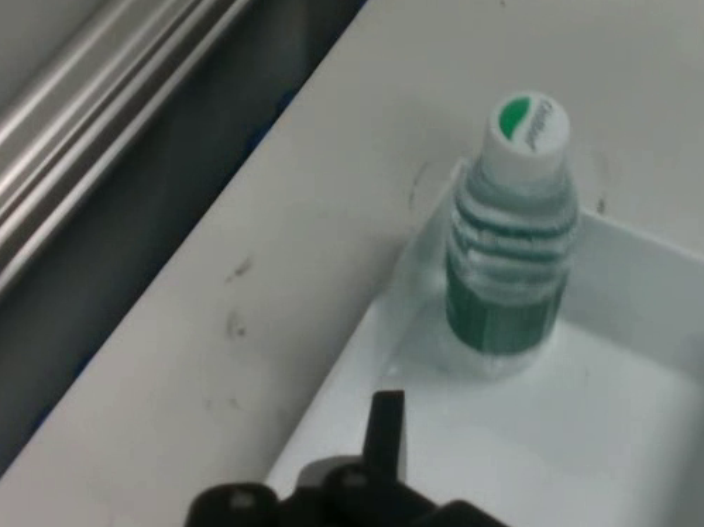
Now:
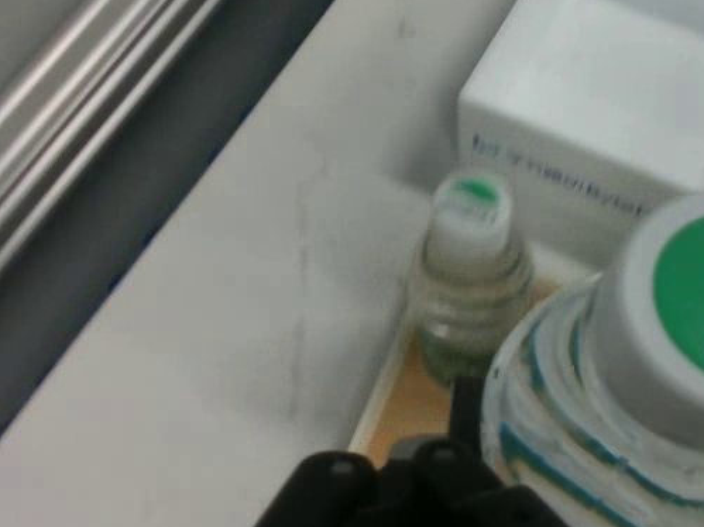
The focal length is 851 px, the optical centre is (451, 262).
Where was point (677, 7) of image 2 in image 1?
[573, 301]
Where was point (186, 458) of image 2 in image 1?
out of view
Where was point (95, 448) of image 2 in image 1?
out of view
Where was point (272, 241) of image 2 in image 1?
out of view
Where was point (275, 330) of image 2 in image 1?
out of view
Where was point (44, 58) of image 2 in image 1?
out of view
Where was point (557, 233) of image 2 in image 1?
out of view
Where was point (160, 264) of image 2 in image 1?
out of view
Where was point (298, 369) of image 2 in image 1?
out of view
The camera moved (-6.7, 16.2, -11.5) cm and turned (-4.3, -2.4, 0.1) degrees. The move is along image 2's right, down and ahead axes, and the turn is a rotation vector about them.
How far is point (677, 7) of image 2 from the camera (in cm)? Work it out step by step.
Match in image 1: (573, 301)
Lens distortion: small
Corrected for the turn = (573, 301) rotated by (4.3, 2.4, -0.1) degrees = (610, 237)
Disparity in y = 237 − 7 = 230 px
Pixels from centre = 237 − 262 = -25 px
Depth = (focal length × move down − pixels from centre × move ahead) / disparity = (851 × 16.2 − (-25) × (-11.5)) / 230 = (13786.2 − 287.5) / 230 = 13498.7 / 230 = 58.7 cm
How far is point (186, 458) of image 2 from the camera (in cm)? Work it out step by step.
Match in image 1: out of view, so can't triangulate
Estimated depth ≈ 48.0 cm
